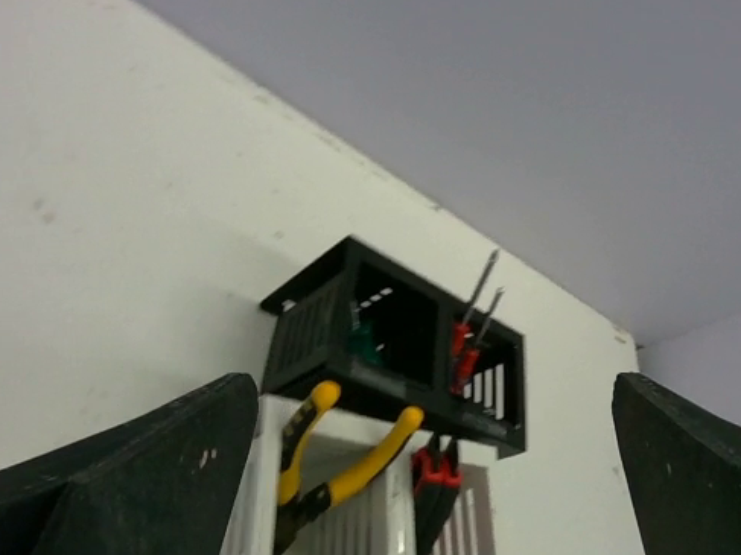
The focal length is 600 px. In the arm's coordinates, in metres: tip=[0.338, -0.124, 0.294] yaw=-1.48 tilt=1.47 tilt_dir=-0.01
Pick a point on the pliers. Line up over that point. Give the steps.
Pliers: at (437, 472)
Going straight down, the gripper lands at: (76, 547)
Offset right in the image ≈ 0.147 m
Offset up in the image ≈ 0.044 m
Image right, in the arm's axes = (cos(yaw), sin(yaw)) = (cos(-1.48), sin(-1.48)) = (0.091, -0.996)
Image up, in the arm's axes = (-sin(yaw), cos(yaw)) = (0.996, 0.091)
Move = offset right · image right + offset up · image up = 0.147 · (0.091, -0.996) + 0.044 · (0.996, 0.091) = (0.057, -0.142) m
Goal = tip + move = (0.338, -0.124) + (0.057, -0.142) = (0.395, -0.266) m
Length of the move = √(0.057² + (-0.142)²) = 0.153 m
Lined up before the move (within 0.02 m)? 0.153 ≥ 0.02, so no
